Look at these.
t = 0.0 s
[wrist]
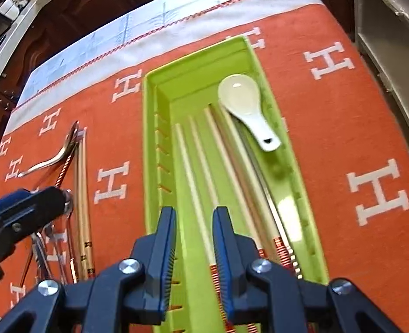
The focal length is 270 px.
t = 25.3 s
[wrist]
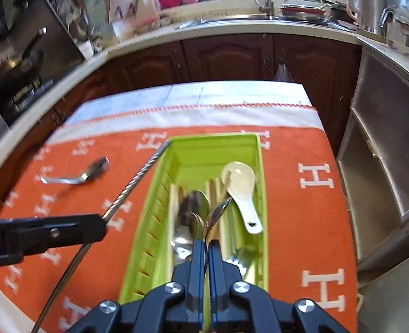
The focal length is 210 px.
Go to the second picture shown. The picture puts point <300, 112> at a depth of 14.0 inches.
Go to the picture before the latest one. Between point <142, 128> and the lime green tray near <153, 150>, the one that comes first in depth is the lime green tray near <153, 150>.
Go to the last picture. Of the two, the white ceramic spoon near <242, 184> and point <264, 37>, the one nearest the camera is the white ceramic spoon near <242, 184>.
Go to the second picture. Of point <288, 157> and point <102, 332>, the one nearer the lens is point <102, 332>.
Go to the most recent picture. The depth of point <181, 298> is 2.8 inches.
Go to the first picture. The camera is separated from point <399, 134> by 7.5 inches.
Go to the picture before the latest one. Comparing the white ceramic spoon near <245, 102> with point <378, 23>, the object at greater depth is point <378, 23>.
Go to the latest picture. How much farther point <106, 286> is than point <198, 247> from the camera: 3.3 inches.
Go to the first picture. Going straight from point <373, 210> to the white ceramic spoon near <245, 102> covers 6.0 inches.
